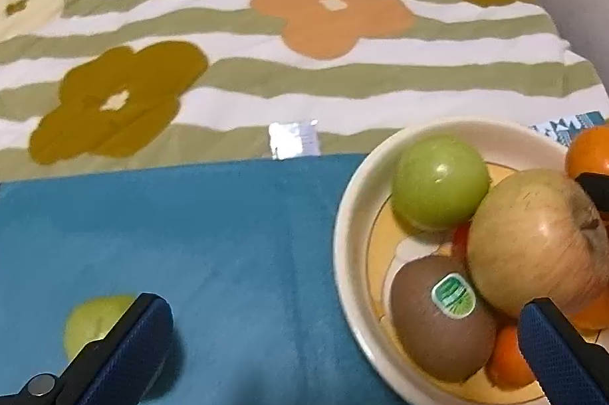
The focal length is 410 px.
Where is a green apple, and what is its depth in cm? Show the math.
Location: (440, 174)
Endpoints: (416, 228), (460, 140)
Size in pixels = sqrt((460 - 416)**2 + (228 - 140)**2) = 98 px
Real size ~ 5.4 cm
Depth = focal length * real size / size in pixels = 410 * 5.4 / 98 = 22.6 cm
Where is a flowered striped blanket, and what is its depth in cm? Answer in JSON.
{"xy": [144, 42], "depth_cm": 58.8}
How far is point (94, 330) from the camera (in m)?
0.148
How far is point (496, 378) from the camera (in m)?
0.181
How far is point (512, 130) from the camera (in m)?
0.264
